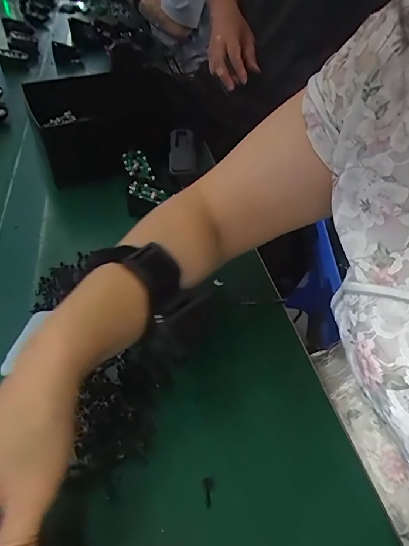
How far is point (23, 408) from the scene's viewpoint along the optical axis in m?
0.209

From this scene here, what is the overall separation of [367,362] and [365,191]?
10.0cm

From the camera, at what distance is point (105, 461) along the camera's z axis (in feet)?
0.943

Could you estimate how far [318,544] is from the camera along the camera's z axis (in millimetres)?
269

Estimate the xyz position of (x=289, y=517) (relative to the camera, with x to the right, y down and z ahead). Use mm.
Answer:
(60, 172, 281)

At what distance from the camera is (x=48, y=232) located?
18.79 inches

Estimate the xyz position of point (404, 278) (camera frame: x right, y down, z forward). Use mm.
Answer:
(115, 3, 229)

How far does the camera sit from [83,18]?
36.87 inches

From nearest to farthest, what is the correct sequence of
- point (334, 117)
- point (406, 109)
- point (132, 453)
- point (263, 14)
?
point (406, 109) < point (334, 117) < point (132, 453) < point (263, 14)

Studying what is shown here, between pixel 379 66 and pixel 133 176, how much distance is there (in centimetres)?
36.3

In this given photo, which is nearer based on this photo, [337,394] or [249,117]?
[337,394]

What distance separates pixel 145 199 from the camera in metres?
0.488

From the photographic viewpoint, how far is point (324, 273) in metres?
0.682

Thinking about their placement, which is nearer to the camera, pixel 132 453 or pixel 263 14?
pixel 132 453

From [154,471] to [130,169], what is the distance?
0.383 m

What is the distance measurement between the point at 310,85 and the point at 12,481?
0.291m

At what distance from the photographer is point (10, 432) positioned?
20.2 cm

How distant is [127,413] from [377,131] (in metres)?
0.260

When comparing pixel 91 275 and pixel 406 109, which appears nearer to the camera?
pixel 406 109

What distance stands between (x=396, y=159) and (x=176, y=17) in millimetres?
919

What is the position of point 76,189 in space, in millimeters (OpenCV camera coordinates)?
(-181, -118, 565)

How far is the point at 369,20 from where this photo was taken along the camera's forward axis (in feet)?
0.771

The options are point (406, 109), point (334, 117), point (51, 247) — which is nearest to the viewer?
point (406, 109)
